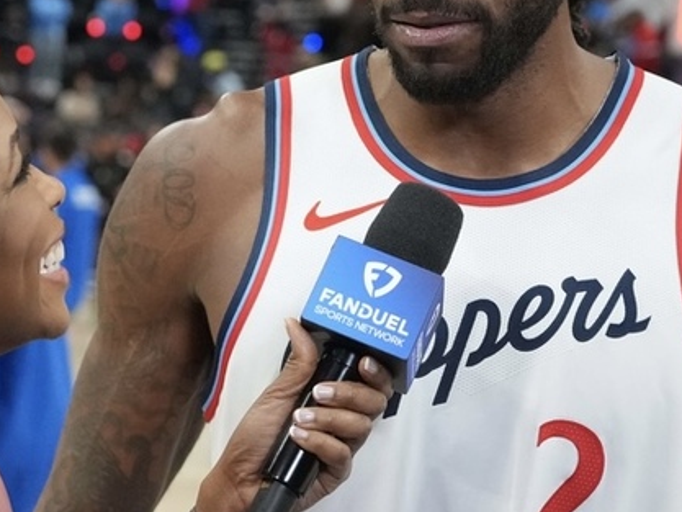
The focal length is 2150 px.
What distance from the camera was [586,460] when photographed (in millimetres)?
2132

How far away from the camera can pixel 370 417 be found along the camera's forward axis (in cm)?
177

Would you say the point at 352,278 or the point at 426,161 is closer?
the point at 352,278

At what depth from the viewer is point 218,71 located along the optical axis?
17.6 metres

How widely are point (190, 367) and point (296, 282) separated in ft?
0.74

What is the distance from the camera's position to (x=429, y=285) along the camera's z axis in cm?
181

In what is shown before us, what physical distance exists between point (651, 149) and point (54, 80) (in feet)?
51.6

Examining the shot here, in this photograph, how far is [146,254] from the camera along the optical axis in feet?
7.47

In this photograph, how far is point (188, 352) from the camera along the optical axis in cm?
232

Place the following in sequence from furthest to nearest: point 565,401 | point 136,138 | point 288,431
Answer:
point 136,138 > point 565,401 > point 288,431

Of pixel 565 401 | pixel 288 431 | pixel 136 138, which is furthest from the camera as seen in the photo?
pixel 136 138

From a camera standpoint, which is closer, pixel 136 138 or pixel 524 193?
pixel 524 193

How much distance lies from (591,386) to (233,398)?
36 centimetres

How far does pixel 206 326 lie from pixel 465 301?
321 mm

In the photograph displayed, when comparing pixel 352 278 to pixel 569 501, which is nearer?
pixel 352 278

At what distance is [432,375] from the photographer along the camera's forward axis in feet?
6.99

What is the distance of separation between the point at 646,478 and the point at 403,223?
1.33 feet

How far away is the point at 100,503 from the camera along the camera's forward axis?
231cm

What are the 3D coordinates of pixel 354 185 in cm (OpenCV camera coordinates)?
(1, -7, 222)

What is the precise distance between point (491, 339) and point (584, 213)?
6.6 inches

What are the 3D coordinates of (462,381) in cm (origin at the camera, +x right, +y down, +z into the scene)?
(12, 12, 214)

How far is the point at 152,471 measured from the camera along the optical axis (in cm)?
232

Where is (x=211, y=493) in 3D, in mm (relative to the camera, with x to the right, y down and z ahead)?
(-112, 205, 1865)
